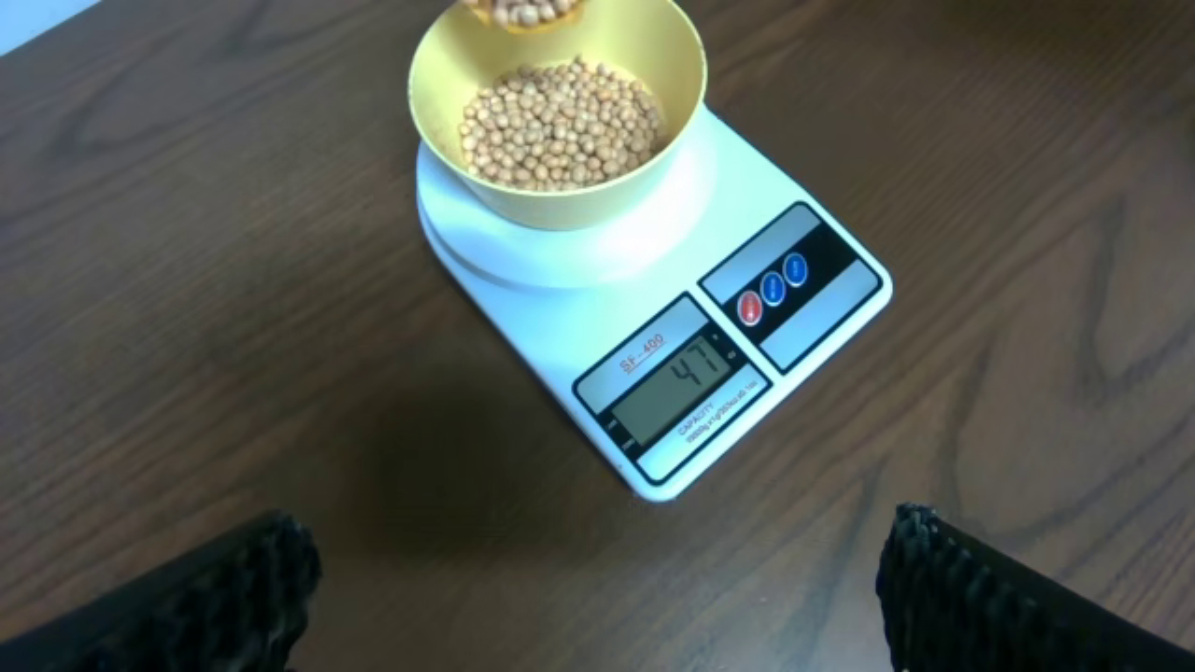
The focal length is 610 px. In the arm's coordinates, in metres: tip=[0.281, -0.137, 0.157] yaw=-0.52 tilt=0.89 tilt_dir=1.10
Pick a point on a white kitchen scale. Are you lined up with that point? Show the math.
White kitchen scale: at (674, 310)
Where the gripper would land, going straight down: (620, 589)
Offset right in the picture ≈ 0.025 m
Offset up in the picture ≈ 0.112 m
Picture right, in the arm's axes = (cos(yaw), sin(yaw)) = (cos(-0.52), sin(-0.52)) = (0.868, -0.497)
Picture up, in the arm's axes = (-sin(yaw), cos(yaw)) = (0.497, 0.868)
Move = offset right × picture right + offset up × picture up = 0.025 × (0.868, -0.497) + 0.112 × (0.497, 0.868) = (0.077, 0.085) m
Target = tip + move = (0.281, -0.137) + (0.077, 0.085) = (0.358, -0.052) m
Distance to move = √(0.077² + 0.085²) = 0.115 m
Lined up (within 0.02 m)? 0.115 ≥ 0.02, so no
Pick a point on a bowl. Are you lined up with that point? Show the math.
Bowl: at (632, 34)
Where the gripper would land, going straight down: (620, 589)
Offset right in the picture ≈ 0.008 m
Offset up in the picture ≈ 0.228 m
Picture right, in the arm's axes = (cos(yaw), sin(yaw)) = (cos(-0.52), sin(-0.52)) = (0.868, -0.497)
Picture up, in the arm's axes = (-sin(yaw), cos(yaw)) = (0.497, 0.868)
Move = offset right × picture right + offset up × picture up = 0.008 × (0.868, -0.497) + 0.228 × (0.497, 0.868) = (0.120, 0.194) m
Target = tip + move = (0.281, -0.137) + (0.120, 0.194) = (0.401, 0.057) m
Distance to move = √(0.120² + 0.194²) = 0.228 m
Lined up (within 0.02 m)? 0.228 ≥ 0.02, so no
